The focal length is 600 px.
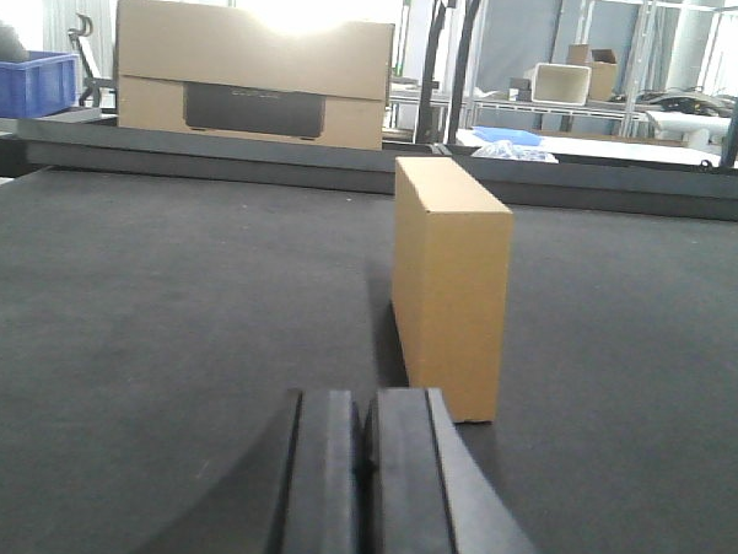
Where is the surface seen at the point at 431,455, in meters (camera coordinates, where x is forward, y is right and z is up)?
(0.092, 0.009, -0.027)

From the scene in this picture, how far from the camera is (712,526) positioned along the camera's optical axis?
35.7 cm

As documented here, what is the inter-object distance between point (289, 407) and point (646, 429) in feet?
1.34

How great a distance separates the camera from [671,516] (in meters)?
0.36

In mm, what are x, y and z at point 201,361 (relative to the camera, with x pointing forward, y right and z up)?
(468, -128, -65)

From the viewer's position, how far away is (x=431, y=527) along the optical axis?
0.257ft

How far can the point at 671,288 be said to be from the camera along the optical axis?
745mm

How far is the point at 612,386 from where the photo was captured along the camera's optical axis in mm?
500

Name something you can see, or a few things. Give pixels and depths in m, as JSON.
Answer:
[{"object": "package", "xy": [452, 284], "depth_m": 0.381}, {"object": "stacked cardboard boxes", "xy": [257, 74], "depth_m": 1.001}]

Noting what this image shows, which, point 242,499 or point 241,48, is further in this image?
point 241,48

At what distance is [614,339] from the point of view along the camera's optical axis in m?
0.58

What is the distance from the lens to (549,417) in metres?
0.45

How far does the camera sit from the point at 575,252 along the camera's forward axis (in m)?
0.85

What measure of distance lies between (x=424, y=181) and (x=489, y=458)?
7.88 inches

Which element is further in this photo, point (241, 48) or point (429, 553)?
point (241, 48)

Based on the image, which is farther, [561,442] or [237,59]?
[237,59]

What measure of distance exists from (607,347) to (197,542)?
1.806 ft
